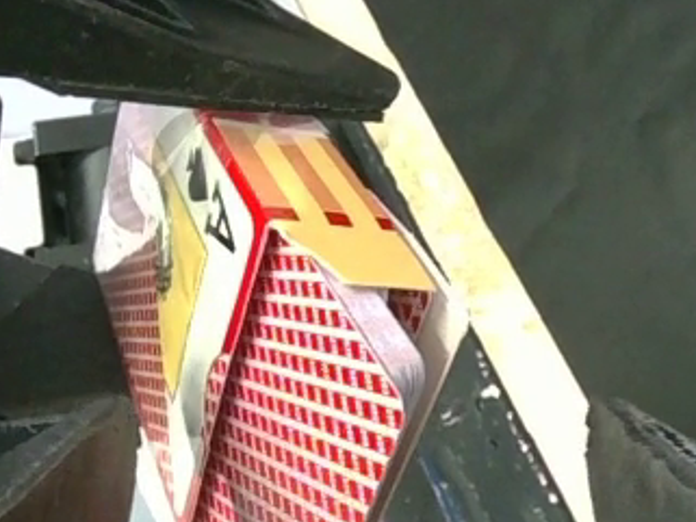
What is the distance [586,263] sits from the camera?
0.348 meters

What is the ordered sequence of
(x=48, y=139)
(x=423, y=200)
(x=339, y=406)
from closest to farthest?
(x=339, y=406)
(x=48, y=139)
(x=423, y=200)

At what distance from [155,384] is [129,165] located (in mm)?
44

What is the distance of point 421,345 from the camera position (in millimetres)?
119

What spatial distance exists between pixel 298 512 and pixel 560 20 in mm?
272

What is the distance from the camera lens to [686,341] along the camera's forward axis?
309mm

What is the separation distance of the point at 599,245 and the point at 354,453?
0.807ft

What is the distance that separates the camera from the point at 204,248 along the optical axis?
0.490 feet

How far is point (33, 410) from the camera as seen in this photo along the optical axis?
17.6 centimetres

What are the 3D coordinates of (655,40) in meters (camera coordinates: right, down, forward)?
(0.103, -0.074, 0.317)

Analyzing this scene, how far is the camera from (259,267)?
0.431ft

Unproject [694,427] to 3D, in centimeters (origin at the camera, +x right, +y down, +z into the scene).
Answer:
(11.5, 5.6, 30.8)

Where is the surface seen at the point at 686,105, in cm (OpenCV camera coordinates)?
(11.0, -5.1, 30.7)

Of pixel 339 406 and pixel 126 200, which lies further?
pixel 126 200

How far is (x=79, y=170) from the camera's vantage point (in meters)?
0.391

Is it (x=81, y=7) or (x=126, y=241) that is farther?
(x=126, y=241)

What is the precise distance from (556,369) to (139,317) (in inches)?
8.71

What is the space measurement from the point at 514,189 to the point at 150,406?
0.237 meters

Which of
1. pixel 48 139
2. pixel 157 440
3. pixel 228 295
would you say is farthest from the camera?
pixel 48 139

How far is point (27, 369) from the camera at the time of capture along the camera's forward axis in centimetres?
18.4

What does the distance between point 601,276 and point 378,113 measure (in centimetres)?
19.6

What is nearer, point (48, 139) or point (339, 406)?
point (339, 406)

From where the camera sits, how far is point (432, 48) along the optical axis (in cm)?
42.2
